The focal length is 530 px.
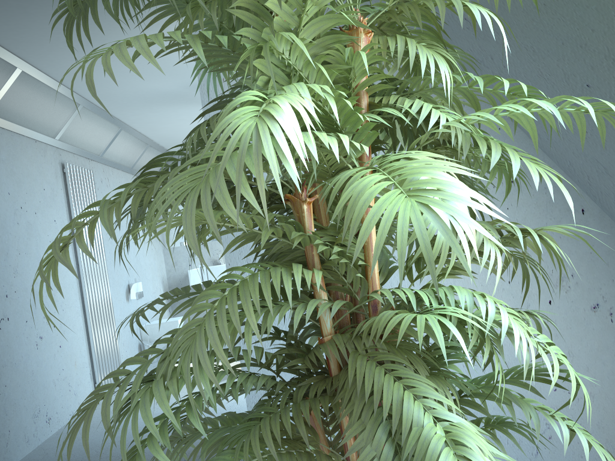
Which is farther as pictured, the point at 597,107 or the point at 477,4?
the point at 477,4

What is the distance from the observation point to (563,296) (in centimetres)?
205

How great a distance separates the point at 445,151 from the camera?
1.02 meters

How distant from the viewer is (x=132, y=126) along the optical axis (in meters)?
2.06

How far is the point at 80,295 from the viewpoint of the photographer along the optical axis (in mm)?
2049

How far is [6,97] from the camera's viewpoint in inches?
80.9

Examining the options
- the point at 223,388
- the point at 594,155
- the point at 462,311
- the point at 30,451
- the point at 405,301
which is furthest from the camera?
the point at 30,451

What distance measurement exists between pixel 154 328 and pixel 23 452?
2.28ft

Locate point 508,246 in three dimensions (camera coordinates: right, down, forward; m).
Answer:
(0.36, 0.03, 0.95)

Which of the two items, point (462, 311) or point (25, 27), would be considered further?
point (25, 27)

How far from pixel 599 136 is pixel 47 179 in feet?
6.44

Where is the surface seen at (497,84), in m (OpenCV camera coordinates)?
(0.36, -0.27, 1.00)

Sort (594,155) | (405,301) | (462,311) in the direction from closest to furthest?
1. (462,311)
2. (405,301)
3. (594,155)

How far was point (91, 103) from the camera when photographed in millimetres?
2057

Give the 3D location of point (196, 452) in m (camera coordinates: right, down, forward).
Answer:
(-0.23, 0.45, 1.09)

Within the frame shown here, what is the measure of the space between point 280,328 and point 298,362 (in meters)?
1.10

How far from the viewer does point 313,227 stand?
923 mm

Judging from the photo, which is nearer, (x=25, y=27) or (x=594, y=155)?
(x=594, y=155)

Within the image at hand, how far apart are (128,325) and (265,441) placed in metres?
1.39

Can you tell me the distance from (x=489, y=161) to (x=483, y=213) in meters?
1.05

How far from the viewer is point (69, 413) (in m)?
2.05

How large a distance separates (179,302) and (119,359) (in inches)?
12.5

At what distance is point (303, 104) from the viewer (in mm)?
608
